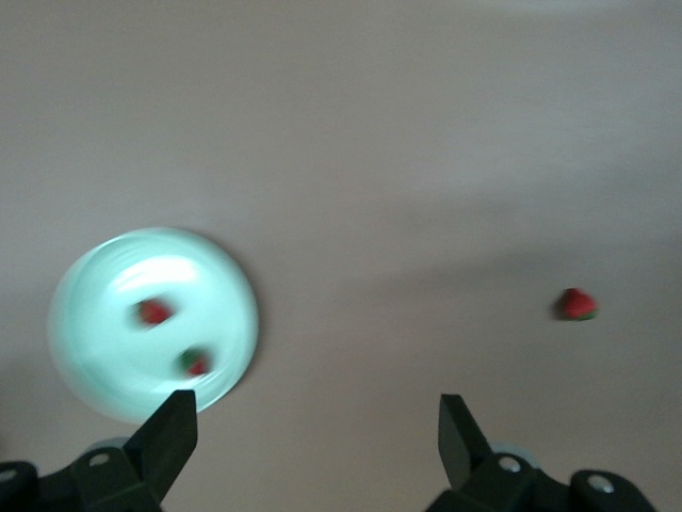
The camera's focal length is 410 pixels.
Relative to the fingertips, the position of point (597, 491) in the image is lower.
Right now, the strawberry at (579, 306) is 392 millimetres from the gripper tips.
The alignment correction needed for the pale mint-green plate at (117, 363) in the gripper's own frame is 233 millimetres left and 72 millimetres down.
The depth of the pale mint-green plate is 440 millimetres.
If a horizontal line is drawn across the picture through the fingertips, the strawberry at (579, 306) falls above it.
